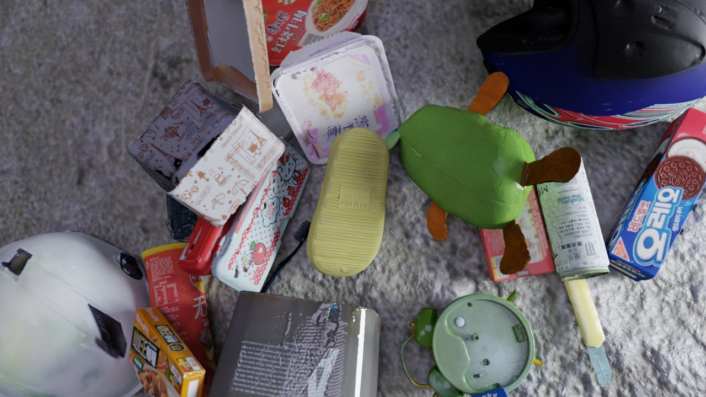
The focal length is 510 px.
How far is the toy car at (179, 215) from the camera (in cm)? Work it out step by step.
Opposite edges: (178, 201), (178, 242)
Real size across the line of sight ~ 5.6 cm
Size in pixels = 242 - 201 = 41 px
Depth = focal length * real size / size in pixels = 510 * 5.6 / 41 = 69.7 cm
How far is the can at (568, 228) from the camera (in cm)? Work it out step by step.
Opposite edges: (580, 164), (608, 272)
Real size across the line of sight ~ 13.4 cm
Size in pixels = sqrt((608 - 580)**2 + (272 - 164)**2) = 112 px
Depth = focal length * real size / size in pixels = 510 * 13.4 / 112 = 61.0 cm
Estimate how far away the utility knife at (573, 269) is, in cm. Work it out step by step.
Opposite edges: (569, 220), (609, 380)
Real size across the line of sight ~ 20.1 cm
Size in pixels = sqrt((609 - 569)**2 + (380 - 220)**2) = 165 px
Depth = focal length * real size / size in pixels = 510 * 20.1 / 165 = 62.1 cm
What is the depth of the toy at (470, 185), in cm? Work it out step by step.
Opposite edges: (397, 128), (527, 266)
Real size across the line of sight ~ 22.3 cm
Size in pixels = sqrt((527 - 397)**2 + (266 - 128)**2) = 190 px
Depth = focal length * real size / size in pixels = 510 * 22.3 / 190 = 59.9 cm
